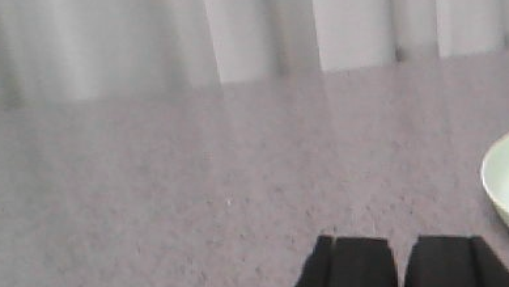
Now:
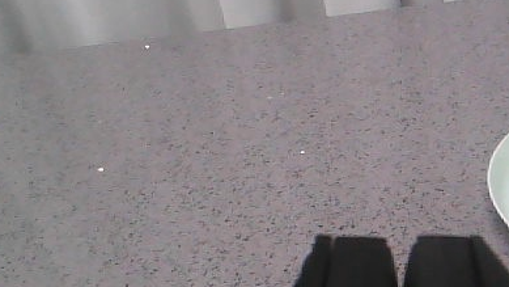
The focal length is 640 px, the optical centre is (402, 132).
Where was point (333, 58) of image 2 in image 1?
[325, 102]
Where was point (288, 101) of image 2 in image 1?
[276, 135]
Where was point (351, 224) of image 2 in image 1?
[331, 228]
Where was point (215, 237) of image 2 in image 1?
[183, 244]
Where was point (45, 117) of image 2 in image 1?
[26, 155]
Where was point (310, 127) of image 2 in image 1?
[296, 154]
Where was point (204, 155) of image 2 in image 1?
[183, 179]
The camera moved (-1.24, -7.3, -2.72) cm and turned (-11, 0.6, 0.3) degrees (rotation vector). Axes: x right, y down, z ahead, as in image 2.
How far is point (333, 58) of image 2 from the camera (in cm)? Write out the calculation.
Same point in image 1: (325, 102)
Lens distortion: small
Corrected for the turn = (325, 102) rotated by (11, -0.6, -0.3) degrees = (315, -24)
Disparity in y = -24 − 58 = -82 px
Pixels from centre = -24 − 132 = -156 px
Depth = (focal length × move down − pixels from centre × move ahead) / disparity = (640 × (-7.3) − (-156) × (-2.72)) / (-82) = (-4672 − 424.32) / (-82) = -5096.32 / (-82) = 62.2 cm
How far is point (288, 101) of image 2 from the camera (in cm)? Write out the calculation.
Same point in image 1: (276, 135)
Lens distortion: small
Corrected for the turn = (276, 135) rotated by (11, -0.6, -0.3) degrees = (266, 11)
Disparity in y = 11 − 101 = -90 px
Pixels from centre = 11 − 132 = -121 px
Depth = (focal length × move down − pixels from centre × move ahead) / disparity = (640 × (-7.3) − (-121) × (-2.72)) / (-90) = (-4672 − 329.12) / (-90) = -5001.12 / (-90) = 55.6 cm
